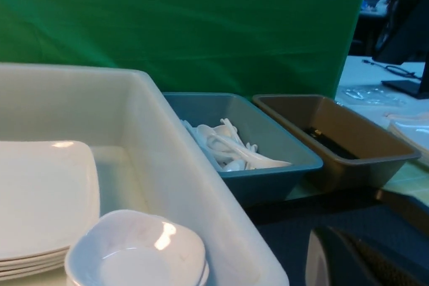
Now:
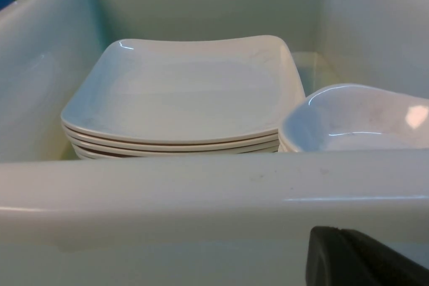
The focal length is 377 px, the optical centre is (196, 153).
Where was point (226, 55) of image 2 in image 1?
[40, 156]
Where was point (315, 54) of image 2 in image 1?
[120, 148]
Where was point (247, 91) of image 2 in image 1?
[56, 195]
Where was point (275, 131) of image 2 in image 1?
[74, 241]
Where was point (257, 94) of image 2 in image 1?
[64, 199]
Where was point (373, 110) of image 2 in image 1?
[140, 229]
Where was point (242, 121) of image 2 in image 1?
[49, 228]
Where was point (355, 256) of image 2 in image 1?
on the gripper
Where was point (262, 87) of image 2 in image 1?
[69, 191]
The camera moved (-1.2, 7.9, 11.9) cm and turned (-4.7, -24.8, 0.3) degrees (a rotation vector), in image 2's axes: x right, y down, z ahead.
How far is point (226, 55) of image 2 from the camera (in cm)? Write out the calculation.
In image 1: (40, 156)
Lens distortion: small
With the camera's turn undone = (40, 156) rotated by (4.7, 24.8, -0.3) degrees = (211, 126)
Shift in y = 126 - 55 = 71 px
Pixels from centre = 126 - 153 = -27 px
Depth = (focal length · move down - pixels from centre · move ahead) / shift = (377 · 7.9 - (-27) · 11.9) / 71 = (2978.3 - (-321.3)) / 71 = 3299.6 / 71 = 46.5 cm
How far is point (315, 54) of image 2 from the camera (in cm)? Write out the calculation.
In image 1: (120, 148)
Lens distortion: small
With the camera's turn undone = (120, 148) rotated by (4.7, 24.8, -0.3) degrees = (286, 116)
Shift in y = 116 - 54 = 62 px
Pixels from centre = 116 - 153 = -37 px
Depth = (focal length · move down - pixels from centre · move ahead) / shift = (377 · 7.9 - (-37) · 11.9) / 62 = (2978.3 - (-440.3)) / 62 = 3418.6 / 62 = 55.1 cm
